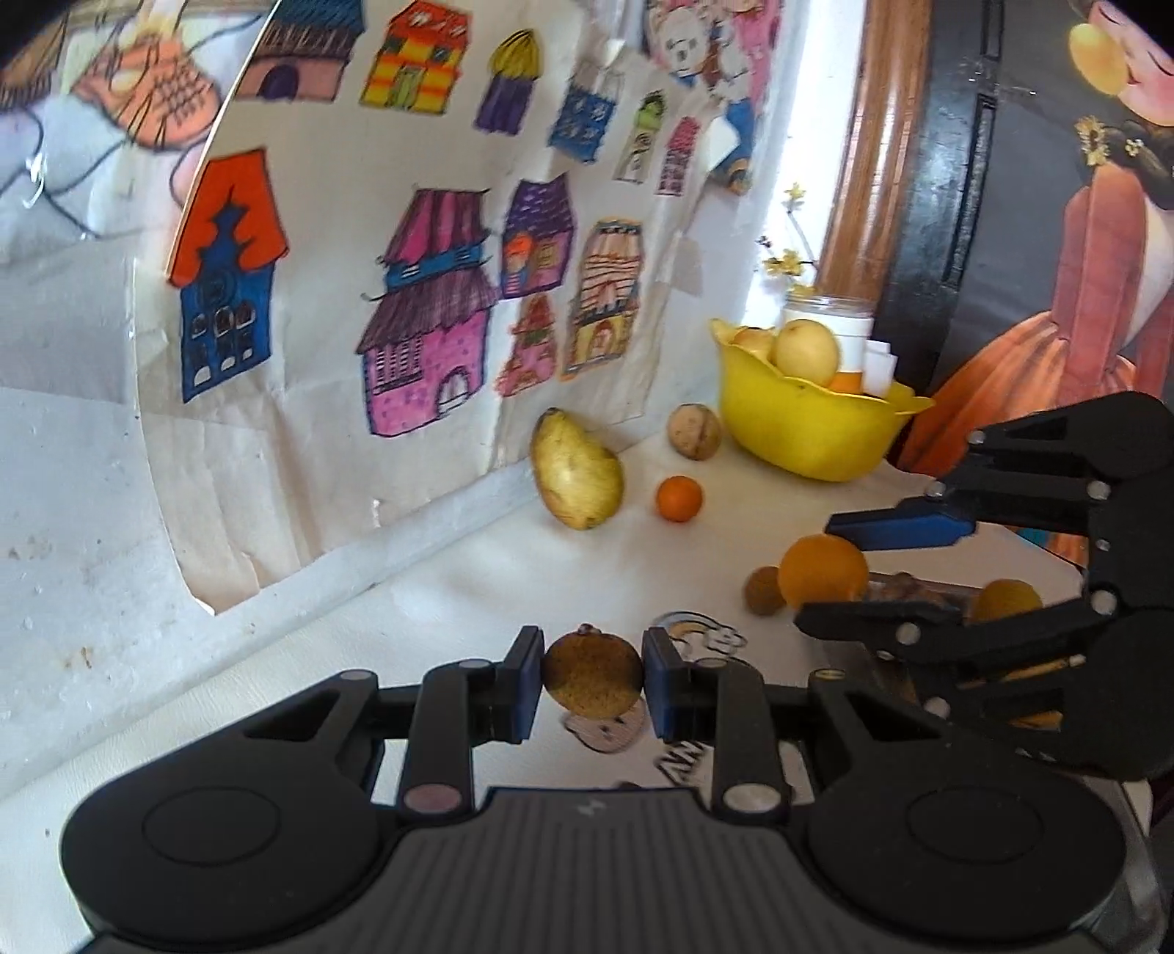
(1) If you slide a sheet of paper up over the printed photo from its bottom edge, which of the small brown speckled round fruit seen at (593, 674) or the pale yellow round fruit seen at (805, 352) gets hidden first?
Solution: the small brown speckled round fruit
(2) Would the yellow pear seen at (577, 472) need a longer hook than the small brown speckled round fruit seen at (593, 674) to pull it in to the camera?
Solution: yes
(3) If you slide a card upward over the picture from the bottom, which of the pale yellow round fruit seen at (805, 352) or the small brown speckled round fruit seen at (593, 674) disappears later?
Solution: the pale yellow round fruit
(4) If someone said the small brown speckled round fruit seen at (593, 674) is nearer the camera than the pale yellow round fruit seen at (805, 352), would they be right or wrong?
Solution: right
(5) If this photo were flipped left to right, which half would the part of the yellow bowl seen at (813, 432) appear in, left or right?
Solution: left
